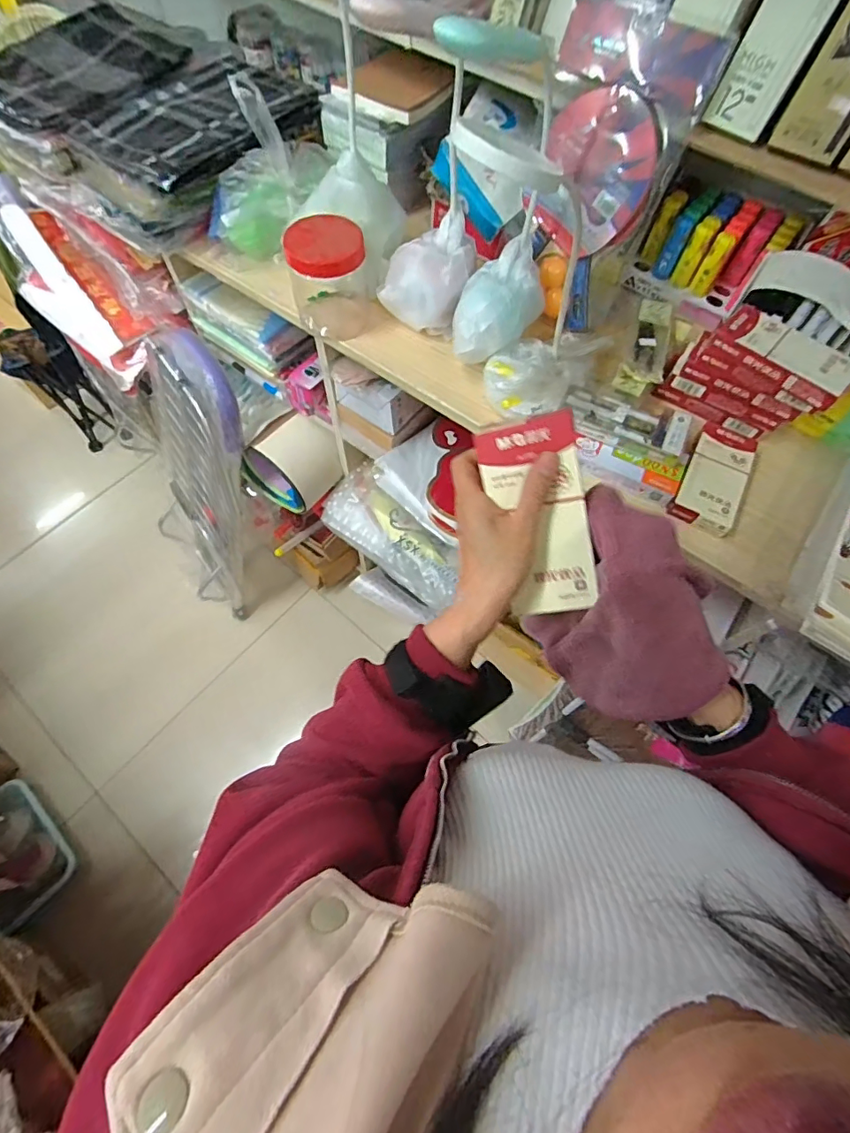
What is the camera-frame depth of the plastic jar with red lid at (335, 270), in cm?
68.6
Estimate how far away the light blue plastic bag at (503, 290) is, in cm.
65.7
